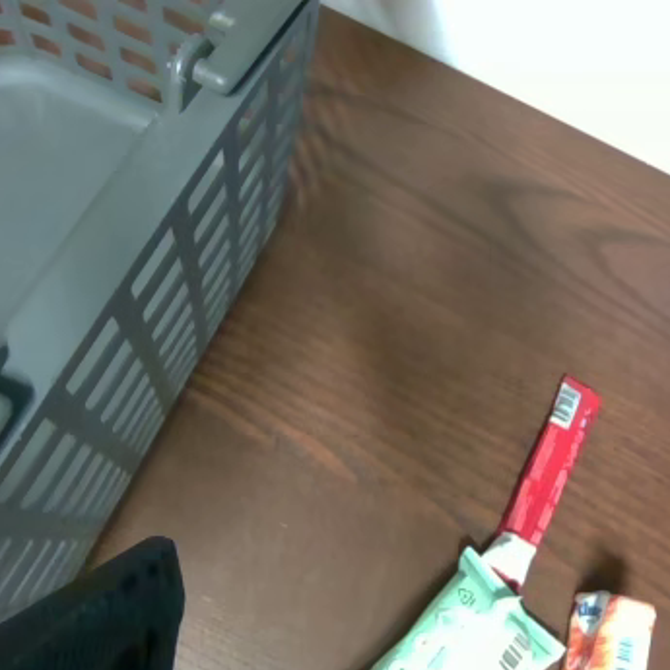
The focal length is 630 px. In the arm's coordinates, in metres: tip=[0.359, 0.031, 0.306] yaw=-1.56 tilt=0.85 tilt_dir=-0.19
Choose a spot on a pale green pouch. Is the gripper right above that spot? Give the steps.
Pale green pouch: pixel (476, 649)
Where the gripper would land: (308, 587)
Offset right in the image ~ 0.098 m
Offset up in the image ~ -0.033 m
Image right, in the arm's axes = (cos(yaw), sin(yaw)) = (cos(-1.56), sin(-1.56)) = (0.011, -1.000)
Image up, in the arm's axes = (-sin(yaw), cos(yaw)) = (1.000, 0.011)
Move = offset right * image right + offset up * image up = 0.098 * (0.011, -1.000) + (-0.033) * (1.000, 0.011) = (-0.032, -0.098) m
New position = tip + move = (0.359, 0.031) + (-0.032, -0.098) = (0.327, -0.067) m
Distance to move = sqrt((-0.032)**2 + (-0.098)**2) = 0.103 m
Lined up (within 0.02 m)? 0.103 >= 0.02, so no
